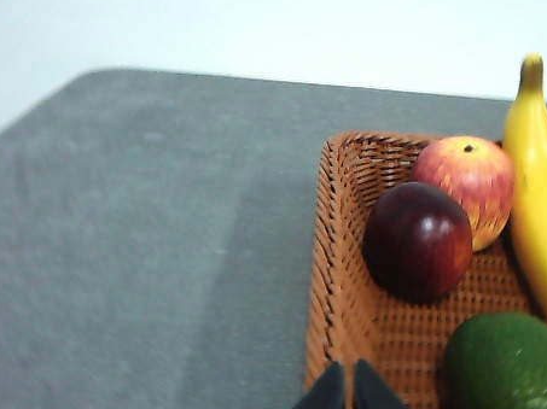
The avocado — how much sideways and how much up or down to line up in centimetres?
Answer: right: 6 centimetres and down: 6 centimetres
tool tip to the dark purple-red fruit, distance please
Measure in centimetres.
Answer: 18 centimetres
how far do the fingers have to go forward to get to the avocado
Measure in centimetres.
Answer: 6 centimetres
